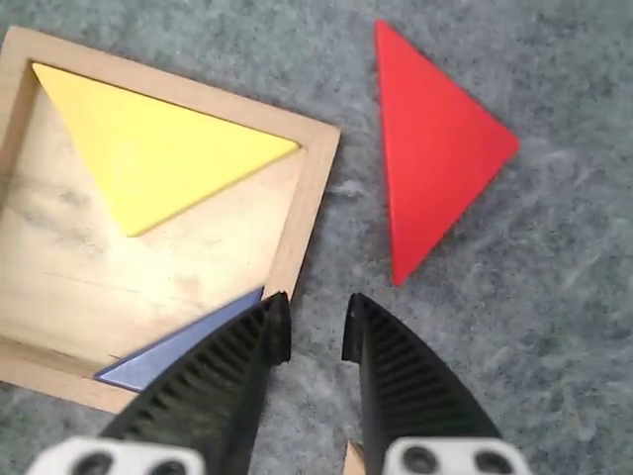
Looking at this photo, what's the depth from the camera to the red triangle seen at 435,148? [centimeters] 16.2cm
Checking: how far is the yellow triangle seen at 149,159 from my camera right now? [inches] 6.3in
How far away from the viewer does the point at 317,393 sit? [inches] 6.7in
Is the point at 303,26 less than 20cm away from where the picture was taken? yep
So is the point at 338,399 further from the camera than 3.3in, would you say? yep
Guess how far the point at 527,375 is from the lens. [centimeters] 17.1cm
